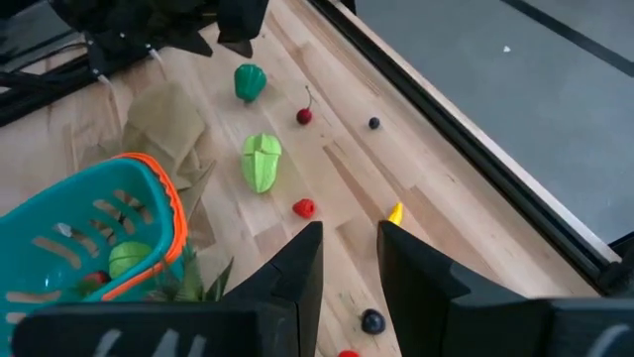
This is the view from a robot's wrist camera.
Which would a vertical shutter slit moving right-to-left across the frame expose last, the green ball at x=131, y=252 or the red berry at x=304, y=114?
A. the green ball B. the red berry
A.
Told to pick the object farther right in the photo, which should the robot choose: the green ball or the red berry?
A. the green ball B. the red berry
B.
